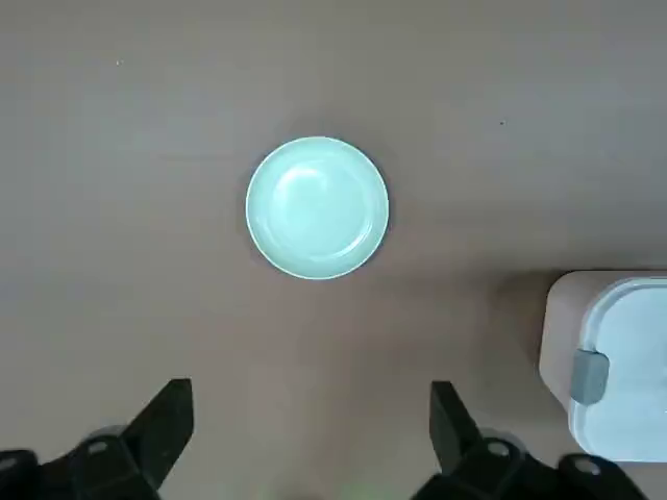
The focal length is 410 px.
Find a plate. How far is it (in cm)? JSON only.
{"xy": [318, 198], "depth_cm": 57.6}
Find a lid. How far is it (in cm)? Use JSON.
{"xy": [621, 427], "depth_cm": 49.3}
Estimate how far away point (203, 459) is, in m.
0.667
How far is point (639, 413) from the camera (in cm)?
48.9
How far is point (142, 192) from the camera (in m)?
0.581
